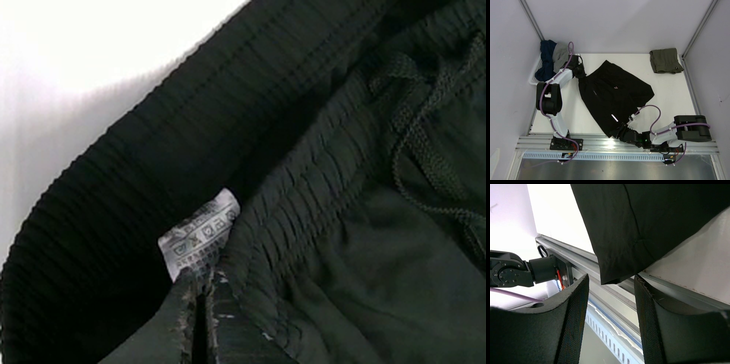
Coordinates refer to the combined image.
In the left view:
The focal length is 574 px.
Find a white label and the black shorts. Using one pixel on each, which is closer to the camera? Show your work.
White label: at (199, 234), depth ≈ 17.9 cm
Black shorts: at (436, 295), depth ≈ 21.4 cm
Depths: 17.9 < 21.4
Answer: white label
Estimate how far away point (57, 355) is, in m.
0.176
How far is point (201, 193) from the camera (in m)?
0.188
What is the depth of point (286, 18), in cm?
19.9
